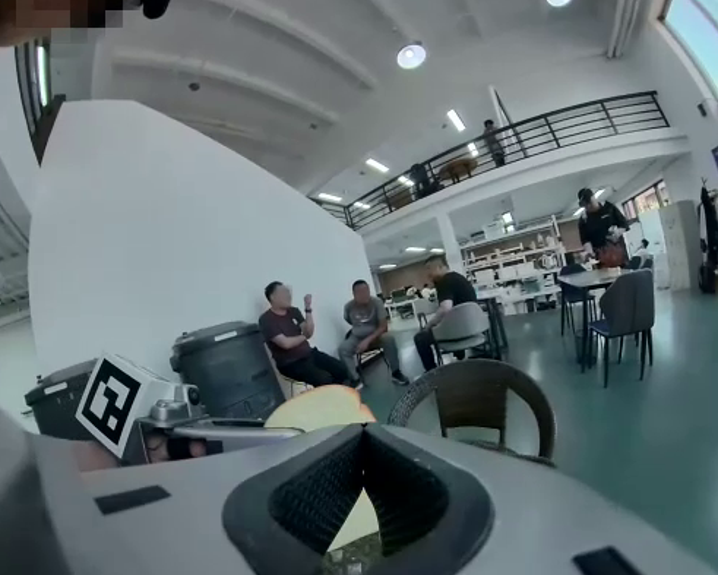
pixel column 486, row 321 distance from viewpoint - 163.9 centimeters
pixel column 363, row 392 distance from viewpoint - 220.1 centimeters
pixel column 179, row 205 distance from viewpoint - 165.6 centimeters
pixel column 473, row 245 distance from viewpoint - 422.0 centimeters
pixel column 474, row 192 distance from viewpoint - 387.2 centimeters
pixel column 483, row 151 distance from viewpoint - 413.3 centimeters
